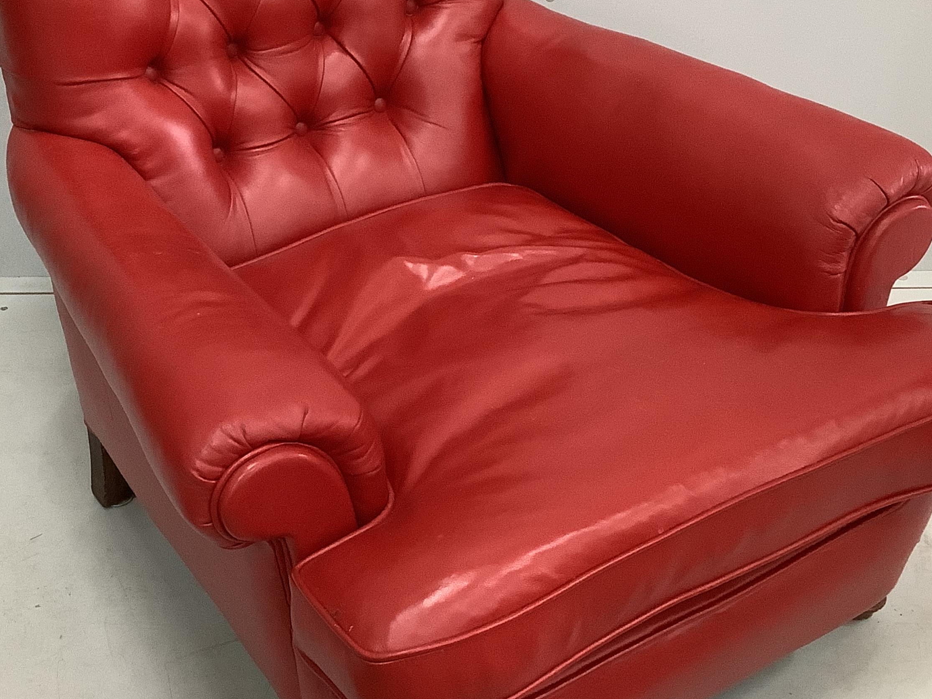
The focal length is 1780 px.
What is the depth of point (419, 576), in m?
1.339
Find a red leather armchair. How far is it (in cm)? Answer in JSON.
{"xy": [436, 253], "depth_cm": 176.2}
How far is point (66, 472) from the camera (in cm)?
203.3
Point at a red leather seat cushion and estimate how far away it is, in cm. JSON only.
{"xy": [595, 438], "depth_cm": 145.9}
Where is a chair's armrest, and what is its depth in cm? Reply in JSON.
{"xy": [707, 163], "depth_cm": 169.9}
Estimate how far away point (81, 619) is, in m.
1.820
